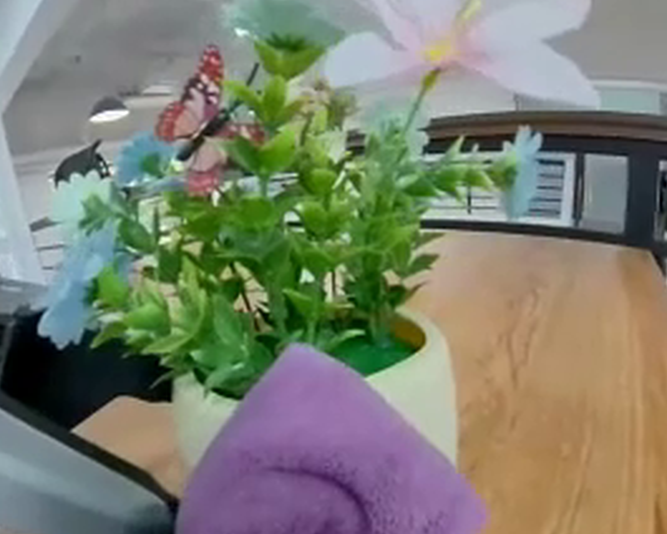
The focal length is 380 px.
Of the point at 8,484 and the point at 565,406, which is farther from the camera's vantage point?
the point at 565,406

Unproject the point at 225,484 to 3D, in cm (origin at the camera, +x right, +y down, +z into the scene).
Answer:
(-2.6, 5.5, 8.3)

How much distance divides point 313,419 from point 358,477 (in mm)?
21

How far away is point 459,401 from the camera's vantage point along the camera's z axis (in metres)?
0.24

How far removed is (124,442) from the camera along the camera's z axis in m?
0.20

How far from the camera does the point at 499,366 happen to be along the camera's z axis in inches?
10.93

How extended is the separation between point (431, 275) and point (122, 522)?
0.47m

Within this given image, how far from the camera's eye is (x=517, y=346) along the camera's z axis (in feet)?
1.01

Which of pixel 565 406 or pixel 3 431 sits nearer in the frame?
pixel 3 431

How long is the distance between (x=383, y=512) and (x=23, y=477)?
102mm

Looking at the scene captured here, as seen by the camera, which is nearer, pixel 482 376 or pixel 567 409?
pixel 567 409

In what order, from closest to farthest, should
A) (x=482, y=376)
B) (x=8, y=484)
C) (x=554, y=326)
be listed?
(x=8, y=484), (x=482, y=376), (x=554, y=326)

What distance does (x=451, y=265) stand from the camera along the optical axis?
0.55 metres

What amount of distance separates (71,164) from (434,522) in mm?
1611

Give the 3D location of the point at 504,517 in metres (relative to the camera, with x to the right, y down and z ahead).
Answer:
(0.084, 0.105, 0.148)

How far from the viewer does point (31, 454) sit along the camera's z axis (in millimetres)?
71

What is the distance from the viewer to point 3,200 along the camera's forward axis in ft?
7.13

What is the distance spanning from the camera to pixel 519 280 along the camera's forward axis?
0.47m

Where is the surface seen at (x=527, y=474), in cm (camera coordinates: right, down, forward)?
(10.3, 9.7, 17.3)

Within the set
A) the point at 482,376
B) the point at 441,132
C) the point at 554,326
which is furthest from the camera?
the point at 441,132

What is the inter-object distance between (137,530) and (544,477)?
0.621 ft

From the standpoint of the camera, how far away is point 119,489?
8.0 cm
